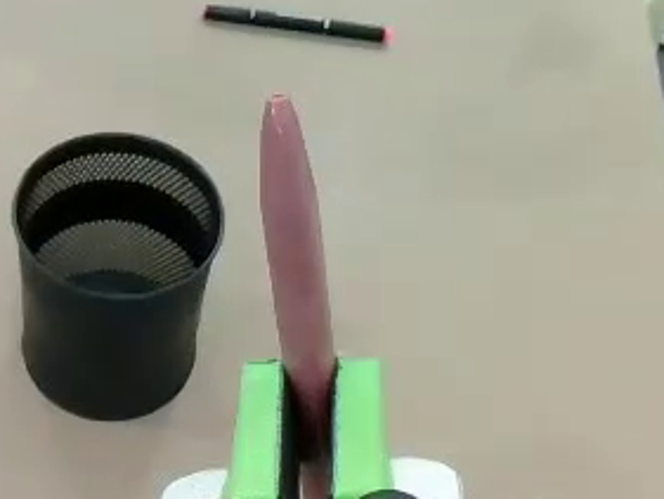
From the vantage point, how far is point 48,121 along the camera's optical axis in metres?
0.474

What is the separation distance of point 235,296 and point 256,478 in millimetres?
317

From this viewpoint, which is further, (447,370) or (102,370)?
(447,370)

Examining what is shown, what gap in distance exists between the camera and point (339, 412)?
0.439 ft

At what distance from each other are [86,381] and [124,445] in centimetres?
4.0

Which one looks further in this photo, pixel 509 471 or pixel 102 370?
pixel 509 471

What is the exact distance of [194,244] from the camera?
360 mm

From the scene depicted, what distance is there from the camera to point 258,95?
1.735ft

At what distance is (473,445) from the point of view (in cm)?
41.3

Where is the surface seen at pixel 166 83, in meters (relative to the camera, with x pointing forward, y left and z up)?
(0.516, 0.102, 0.102)

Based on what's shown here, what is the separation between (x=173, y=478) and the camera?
36.6 cm

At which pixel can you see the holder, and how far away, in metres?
(116, 270), 0.384 metres

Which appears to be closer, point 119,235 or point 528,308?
point 119,235

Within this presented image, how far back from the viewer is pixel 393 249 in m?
0.479

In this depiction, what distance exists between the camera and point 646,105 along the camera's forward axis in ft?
2.073

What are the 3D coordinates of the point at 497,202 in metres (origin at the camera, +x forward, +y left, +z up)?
(0.522, -0.102, 0.028)

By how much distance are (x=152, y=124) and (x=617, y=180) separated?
311 millimetres

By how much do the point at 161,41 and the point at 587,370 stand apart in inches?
13.13
